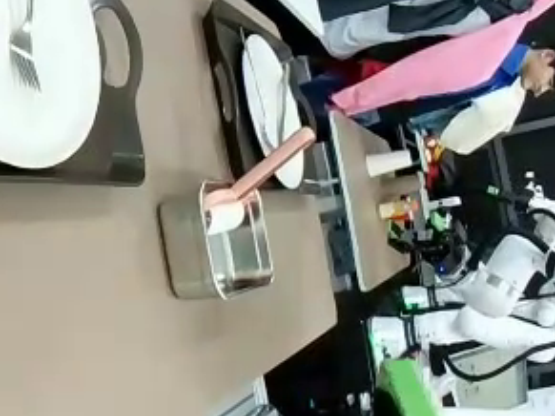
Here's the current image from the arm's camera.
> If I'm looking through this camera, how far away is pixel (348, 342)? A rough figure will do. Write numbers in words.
seven feet
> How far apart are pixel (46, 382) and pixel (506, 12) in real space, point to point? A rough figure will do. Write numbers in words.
six feet
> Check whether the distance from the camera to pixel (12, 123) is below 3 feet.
yes
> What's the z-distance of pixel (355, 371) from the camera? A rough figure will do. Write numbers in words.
seven feet
